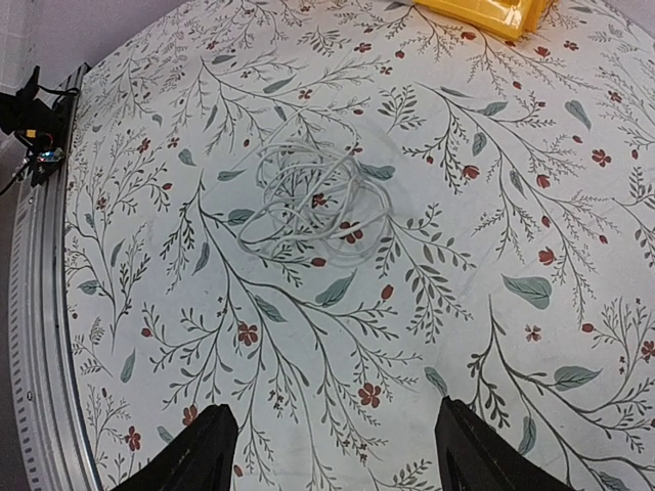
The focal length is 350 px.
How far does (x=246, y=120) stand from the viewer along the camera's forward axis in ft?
0.986

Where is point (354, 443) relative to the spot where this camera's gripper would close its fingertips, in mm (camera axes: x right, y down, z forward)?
(13, 63, 84)

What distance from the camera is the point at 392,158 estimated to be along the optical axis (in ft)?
0.804

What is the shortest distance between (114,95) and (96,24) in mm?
262

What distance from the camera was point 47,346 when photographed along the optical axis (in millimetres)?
265

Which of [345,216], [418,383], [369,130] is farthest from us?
[369,130]

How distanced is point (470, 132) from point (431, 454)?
0.219 metres

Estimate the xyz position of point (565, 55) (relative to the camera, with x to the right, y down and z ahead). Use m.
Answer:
(0.224, -0.178, 0.245)

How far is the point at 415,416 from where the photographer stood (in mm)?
176

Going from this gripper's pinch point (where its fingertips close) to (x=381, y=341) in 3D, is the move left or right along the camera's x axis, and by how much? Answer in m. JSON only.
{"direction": "right", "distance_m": 0.029}

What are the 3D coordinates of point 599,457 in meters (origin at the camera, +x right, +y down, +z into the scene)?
(0.158, 0.126, 0.134)

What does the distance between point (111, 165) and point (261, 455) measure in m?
0.337

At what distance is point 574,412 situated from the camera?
150mm

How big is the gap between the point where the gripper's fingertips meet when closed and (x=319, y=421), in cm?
10.8

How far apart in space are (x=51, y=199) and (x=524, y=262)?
1.696 feet

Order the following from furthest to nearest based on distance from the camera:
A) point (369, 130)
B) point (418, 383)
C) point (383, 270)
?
point (369, 130) → point (383, 270) → point (418, 383)

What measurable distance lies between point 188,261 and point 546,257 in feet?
0.830

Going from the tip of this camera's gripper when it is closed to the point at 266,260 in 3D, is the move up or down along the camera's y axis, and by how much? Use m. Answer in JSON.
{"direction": "up", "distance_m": 0.041}

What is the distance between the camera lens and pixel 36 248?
12.90 inches

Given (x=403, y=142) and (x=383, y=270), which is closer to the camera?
(x=383, y=270)

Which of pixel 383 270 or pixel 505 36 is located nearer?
pixel 383 270

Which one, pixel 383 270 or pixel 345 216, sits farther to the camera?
pixel 345 216

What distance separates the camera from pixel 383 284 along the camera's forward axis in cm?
21.1

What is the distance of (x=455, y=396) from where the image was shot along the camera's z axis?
0.175m

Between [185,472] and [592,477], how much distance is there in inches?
8.49

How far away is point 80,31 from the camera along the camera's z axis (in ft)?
1.538

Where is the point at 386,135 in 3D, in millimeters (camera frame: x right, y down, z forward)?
(43, -82, 254)
